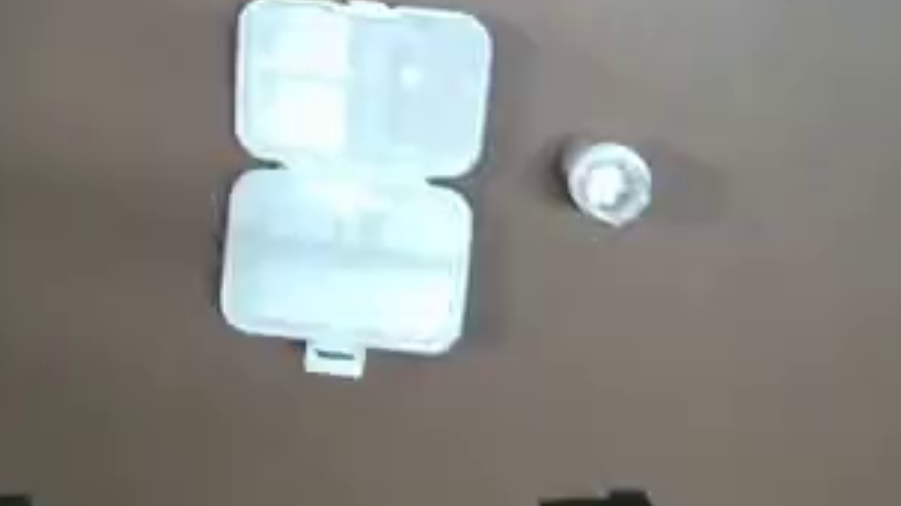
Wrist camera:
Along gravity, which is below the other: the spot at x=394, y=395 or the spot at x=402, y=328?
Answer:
the spot at x=394, y=395
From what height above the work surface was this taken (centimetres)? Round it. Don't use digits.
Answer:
fifty-two centimetres
